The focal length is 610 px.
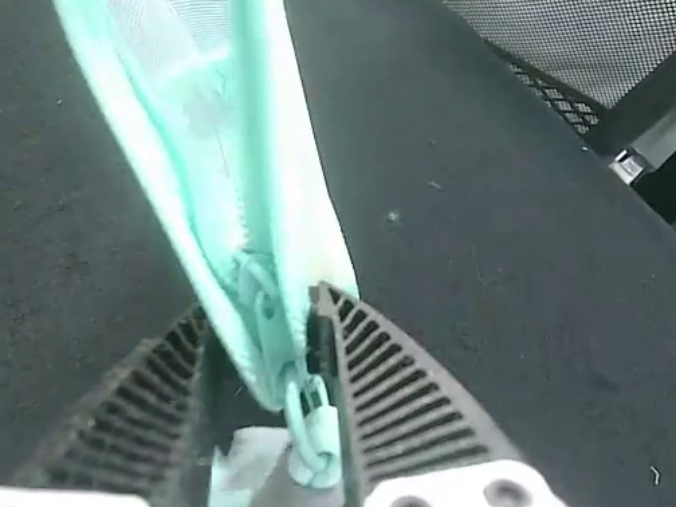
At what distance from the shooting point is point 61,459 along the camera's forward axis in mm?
83

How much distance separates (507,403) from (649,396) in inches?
3.62

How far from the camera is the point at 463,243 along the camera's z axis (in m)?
0.35

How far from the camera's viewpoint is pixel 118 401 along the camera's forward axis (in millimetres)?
95

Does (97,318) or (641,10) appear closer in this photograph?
(97,318)

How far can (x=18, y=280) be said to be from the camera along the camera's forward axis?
248 mm

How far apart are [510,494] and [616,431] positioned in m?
0.27

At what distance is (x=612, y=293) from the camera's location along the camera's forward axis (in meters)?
0.37

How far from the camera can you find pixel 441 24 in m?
0.45

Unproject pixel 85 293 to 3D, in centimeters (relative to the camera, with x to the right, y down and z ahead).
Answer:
(-10.7, 1.7, 25.5)

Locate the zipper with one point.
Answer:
(294, 407)

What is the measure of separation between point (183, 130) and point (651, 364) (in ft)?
1.04

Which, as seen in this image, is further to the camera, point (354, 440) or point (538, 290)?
point (538, 290)

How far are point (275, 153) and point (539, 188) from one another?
31.0cm

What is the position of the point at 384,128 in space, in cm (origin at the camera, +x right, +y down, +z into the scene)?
(2.9, -7.7, 37.4)

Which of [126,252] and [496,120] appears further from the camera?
[496,120]

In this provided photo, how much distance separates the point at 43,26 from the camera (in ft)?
1.05

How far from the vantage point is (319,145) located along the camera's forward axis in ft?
1.14
